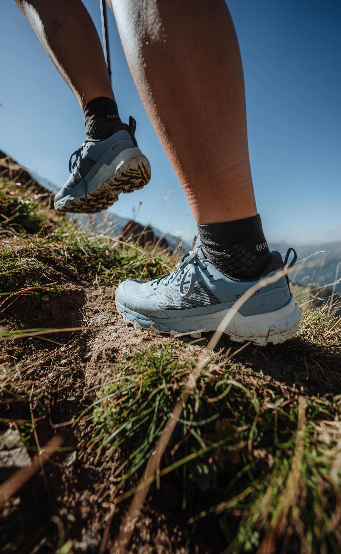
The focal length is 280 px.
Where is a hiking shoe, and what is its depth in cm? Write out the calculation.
Pixel: (212, 303)
Edges: (116, 298), (300, 309)
Size in the image = sqrt((300 - 116)^2 + (309 - 298)^2) = 184 px
Actual size ≈ 29.2 cm
Depth = focal length * actual size / size in the image = 280 * 29.2 / 184 = 44.4 cm
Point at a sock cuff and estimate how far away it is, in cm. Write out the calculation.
Pixel: (232, 229)
Edges: (199, 232), (261, 226)
Size in the image = sqrt((261 - 199)^2 + (232 - 226)^2) = 62 px
Actual size ≈ 8.9 cm
Depth = focal length * actual size / size in the image = 280 * 8.9 / 62 = 40.2 cm
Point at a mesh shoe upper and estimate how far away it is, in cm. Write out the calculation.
Pixel: (199, 292)
Edges: (116, 293), (289, 290)
Size in the image = sqrt((289 - 116)^2 + (293 - 290)^2) = 173 px
Actual size ≈ 27.7 cm
Depth = focal length * actual size / size in the image = 280 * 27.7 / 173 = 44.8 cm
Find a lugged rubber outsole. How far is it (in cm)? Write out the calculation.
Pixel: (236, 328)
Edges: (124, 321), (299, 326)
Size in the image = sqrt((299 - 124)^2 + (326 - 321)^2) = 175 px
Actual size ≈ 26.1 cm
Depth = focal length * actual size / size in the image = 280 * 26.1 / 175 = 41.8 cm
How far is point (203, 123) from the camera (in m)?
0.328
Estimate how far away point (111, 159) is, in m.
0.559
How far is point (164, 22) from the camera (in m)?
0.307
